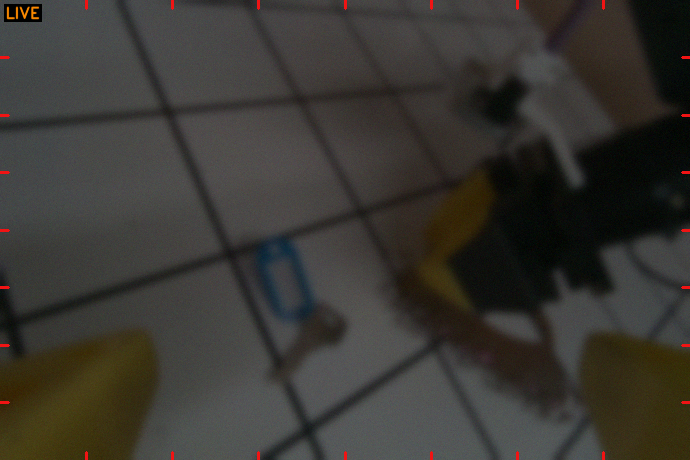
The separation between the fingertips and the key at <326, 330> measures 0.170 m.
